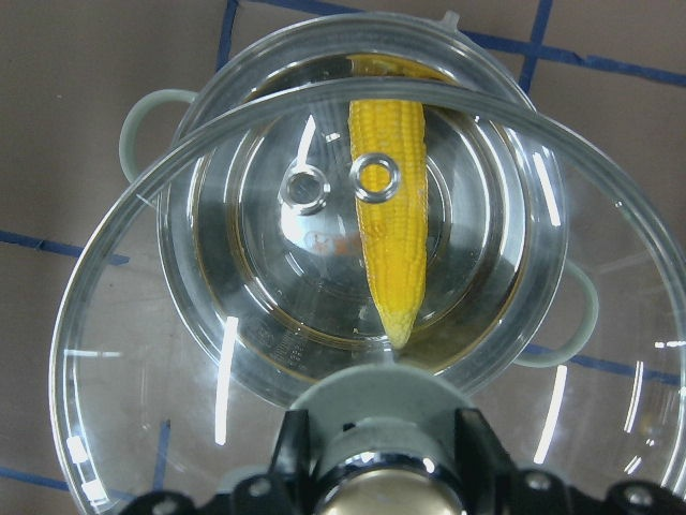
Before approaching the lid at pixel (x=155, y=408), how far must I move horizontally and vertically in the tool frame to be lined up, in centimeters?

left 16.4 cm / down 8.3 cm

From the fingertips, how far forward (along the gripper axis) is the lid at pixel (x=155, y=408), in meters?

0.229 m

